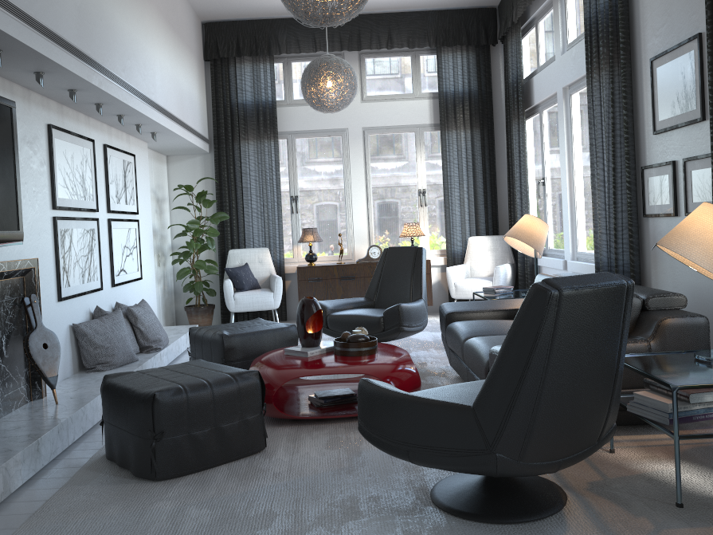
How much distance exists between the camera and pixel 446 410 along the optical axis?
2.25 metres

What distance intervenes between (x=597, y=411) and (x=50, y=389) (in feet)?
10.2

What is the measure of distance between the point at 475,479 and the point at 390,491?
1.04ft

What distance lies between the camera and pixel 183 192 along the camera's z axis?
7747 millimetres

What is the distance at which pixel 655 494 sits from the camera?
2.54 m

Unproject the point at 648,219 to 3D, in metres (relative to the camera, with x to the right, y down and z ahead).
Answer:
(1.86, -0.31, 4.55)

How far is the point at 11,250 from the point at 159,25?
2689mm

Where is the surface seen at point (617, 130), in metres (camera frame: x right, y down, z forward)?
(1.73, -0.91, 4.70)

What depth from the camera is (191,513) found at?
256cm

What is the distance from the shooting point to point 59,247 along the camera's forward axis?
431 centimetres

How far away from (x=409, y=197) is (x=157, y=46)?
333 centimetres

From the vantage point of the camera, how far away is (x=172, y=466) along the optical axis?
9.56ft

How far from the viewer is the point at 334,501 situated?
8.52 feet

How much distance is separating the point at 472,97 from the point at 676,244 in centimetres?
524

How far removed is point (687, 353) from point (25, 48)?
3164 mm

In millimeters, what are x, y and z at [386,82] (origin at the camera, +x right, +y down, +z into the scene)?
(335, -2050, 7766)

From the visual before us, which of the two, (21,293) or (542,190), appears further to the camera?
(542,190)

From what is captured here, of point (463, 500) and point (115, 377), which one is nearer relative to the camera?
point (463, 500)

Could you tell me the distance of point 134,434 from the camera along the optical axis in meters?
2.94

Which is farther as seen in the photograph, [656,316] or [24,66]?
[24,66]

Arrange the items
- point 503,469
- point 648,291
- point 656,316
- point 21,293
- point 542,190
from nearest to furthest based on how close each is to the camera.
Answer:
1. point 503,469
2. point 656,316
3. point 648,291
4. point 21,293
5. point 542,190

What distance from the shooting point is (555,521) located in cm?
236

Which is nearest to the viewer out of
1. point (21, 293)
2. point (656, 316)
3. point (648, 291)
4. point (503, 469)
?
point (503, 469)
